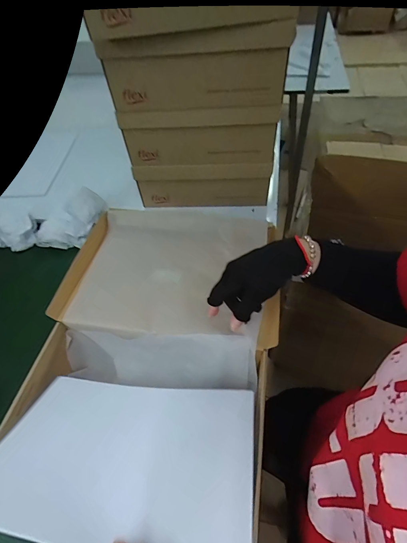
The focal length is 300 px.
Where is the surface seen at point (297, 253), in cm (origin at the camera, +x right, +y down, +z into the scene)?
(11.8, -2.3, 37.4)

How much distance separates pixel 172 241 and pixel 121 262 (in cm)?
10.4

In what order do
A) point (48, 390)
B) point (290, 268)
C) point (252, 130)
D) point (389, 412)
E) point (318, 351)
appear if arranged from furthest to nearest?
point (318, 351), point (252, 130), point (48, 390), point (290, 268), point (389, 412)

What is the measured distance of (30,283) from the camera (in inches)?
39.24

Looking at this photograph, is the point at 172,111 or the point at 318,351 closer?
the point at 172,111

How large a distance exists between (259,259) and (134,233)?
0.291 m

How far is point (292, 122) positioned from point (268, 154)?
172.4cm

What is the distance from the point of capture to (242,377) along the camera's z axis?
18.22 inches

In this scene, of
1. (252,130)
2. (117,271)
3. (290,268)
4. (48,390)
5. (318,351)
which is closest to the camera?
(290,268)

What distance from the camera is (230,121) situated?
2.032ft

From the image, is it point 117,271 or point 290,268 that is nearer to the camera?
point 290,268

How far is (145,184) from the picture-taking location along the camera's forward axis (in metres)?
0.791

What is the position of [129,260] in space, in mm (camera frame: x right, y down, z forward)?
(-139, -20, 557)

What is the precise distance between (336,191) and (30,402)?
2.775ft

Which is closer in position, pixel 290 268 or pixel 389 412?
pixel 389 412

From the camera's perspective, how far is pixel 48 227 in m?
0.835

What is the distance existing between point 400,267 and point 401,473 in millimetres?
221

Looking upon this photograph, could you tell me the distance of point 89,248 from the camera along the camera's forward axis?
0.592 m

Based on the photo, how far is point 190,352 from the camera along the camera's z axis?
18.54 inches

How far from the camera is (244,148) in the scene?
666mm

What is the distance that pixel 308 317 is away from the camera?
2.367 feet

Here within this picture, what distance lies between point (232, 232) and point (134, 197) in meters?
0.443

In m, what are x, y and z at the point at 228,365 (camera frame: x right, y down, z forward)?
(0.039, 0.146, 0.463)
